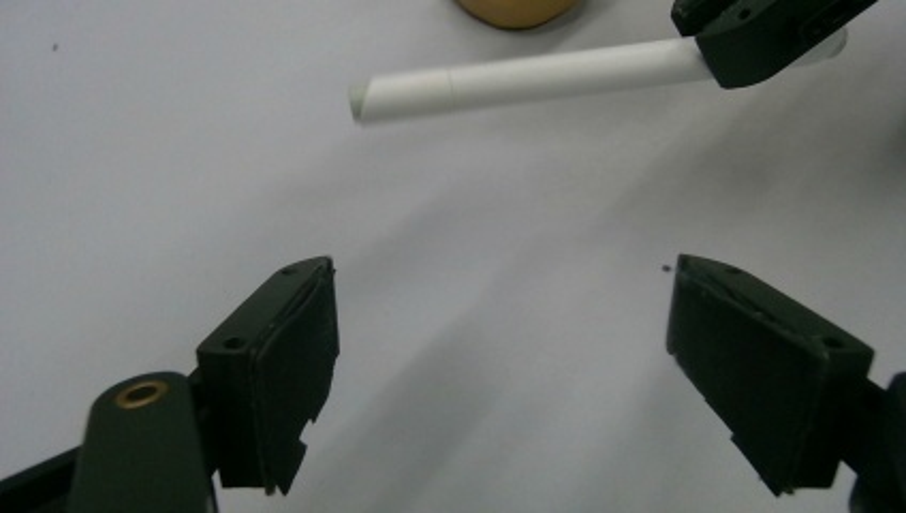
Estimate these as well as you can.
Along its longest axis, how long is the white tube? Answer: Approximately 99 millimetres.
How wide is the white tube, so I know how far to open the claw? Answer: About 11 millimetres across.
